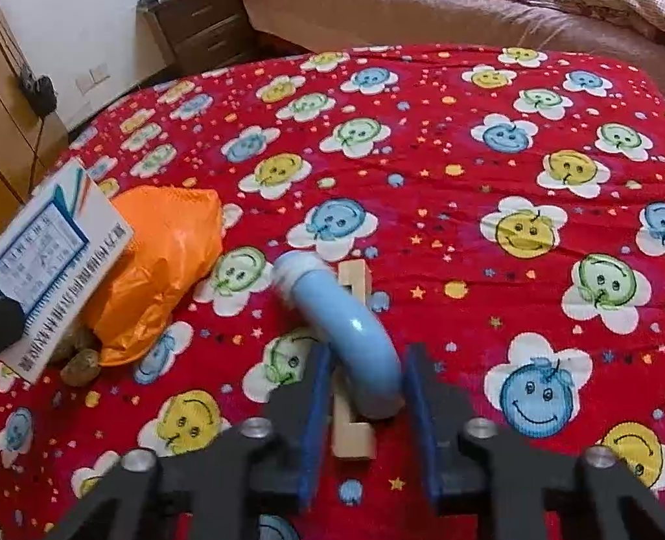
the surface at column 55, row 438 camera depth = 14.9 centimetres
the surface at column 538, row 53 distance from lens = 25.2 centimetres
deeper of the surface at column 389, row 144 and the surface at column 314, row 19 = The surface at column 314, row 19
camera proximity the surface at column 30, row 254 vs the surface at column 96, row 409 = The surface at column 30, row 254
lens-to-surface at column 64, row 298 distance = 14.1 centimetres
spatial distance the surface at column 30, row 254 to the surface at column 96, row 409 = 7.7 centimetres
